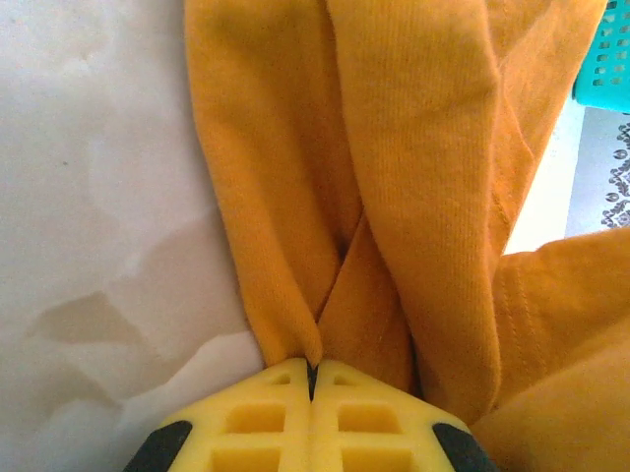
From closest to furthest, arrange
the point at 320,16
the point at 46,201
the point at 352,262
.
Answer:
1. the point at 46,201
2. the point at 320,16
3. the point at 352,262

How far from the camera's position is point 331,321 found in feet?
0.292

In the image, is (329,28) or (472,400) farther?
(472,400)

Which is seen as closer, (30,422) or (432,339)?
(30,422)

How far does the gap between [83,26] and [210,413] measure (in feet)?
0.194

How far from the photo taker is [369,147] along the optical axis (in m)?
0.074

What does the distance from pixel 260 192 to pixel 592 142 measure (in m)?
0.642

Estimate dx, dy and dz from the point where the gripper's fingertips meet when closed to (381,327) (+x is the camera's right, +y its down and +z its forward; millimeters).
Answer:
(18, -12, 5)

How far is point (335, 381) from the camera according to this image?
0.264 feet

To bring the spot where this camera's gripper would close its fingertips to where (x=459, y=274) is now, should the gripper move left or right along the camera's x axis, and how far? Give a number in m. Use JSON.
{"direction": "right", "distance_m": 0.032}

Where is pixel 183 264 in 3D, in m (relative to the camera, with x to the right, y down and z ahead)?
(-0.020, 0.004, 0.061)

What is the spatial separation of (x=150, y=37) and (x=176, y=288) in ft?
0.117

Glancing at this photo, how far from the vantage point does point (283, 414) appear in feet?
0.228

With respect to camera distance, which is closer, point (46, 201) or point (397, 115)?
point (46, 201)

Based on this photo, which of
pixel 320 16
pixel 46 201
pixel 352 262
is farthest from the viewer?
pixel 352 262

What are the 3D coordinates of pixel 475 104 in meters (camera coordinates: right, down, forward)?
(0.032, -0.026, 0.073)

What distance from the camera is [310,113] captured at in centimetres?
7.5

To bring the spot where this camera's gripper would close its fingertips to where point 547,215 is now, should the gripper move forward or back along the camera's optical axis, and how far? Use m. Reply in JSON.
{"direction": "forward", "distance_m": 0.299}

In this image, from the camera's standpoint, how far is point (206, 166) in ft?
0.199

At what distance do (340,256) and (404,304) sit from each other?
0.022 meters

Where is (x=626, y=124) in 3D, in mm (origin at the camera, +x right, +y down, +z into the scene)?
(431, -156, 520)

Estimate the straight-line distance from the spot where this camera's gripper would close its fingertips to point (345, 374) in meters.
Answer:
0.015

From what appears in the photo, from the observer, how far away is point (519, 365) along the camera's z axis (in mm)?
111

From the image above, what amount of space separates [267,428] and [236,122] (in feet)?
0.177

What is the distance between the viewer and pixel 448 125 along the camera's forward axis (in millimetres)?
73

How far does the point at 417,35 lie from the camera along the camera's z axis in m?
0.065

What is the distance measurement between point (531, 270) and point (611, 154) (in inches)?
22.04
